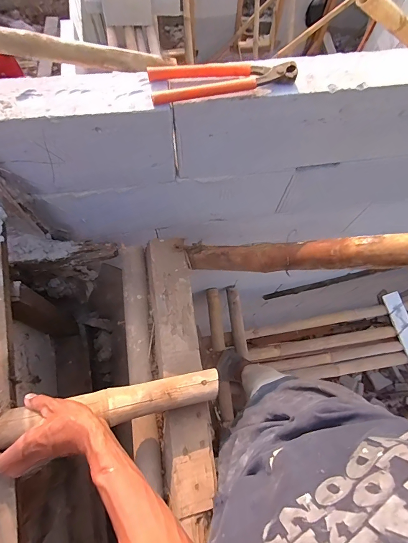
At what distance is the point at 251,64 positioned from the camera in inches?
19.57

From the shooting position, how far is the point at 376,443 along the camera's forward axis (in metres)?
0.287

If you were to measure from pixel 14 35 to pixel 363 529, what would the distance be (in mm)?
926

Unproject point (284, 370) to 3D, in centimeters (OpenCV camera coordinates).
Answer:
(37.6, 46.1, 151.7)

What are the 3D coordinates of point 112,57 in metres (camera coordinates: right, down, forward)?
(-0.202, -0.472, 0.729)

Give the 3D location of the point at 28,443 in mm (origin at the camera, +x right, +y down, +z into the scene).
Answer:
(-230, 227, 431)

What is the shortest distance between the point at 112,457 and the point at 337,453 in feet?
0.892

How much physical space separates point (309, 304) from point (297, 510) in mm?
2161

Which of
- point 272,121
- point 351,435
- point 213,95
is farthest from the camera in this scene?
point 272,121

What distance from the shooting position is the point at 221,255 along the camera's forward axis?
2.188ft

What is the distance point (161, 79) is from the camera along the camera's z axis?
503mm

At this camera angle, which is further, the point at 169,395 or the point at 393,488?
the point at 169,395

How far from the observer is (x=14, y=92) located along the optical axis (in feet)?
1.597

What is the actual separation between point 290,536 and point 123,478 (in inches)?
8.96

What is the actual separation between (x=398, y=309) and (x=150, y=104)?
1.580 metres

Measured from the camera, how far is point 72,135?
1.707 feet

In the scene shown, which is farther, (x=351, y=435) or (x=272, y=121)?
(x=272, y=121)

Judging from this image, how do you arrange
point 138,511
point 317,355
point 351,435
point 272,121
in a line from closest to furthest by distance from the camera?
point 351,435, point 138,511, point 272,121, point 317,355

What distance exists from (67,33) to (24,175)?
77.81 inches

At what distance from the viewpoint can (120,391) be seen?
1.720 ft

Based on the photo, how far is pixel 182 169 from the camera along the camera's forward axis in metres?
0.659

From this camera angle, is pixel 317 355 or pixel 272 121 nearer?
pixel 272 121

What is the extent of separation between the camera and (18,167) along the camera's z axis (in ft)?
1.861
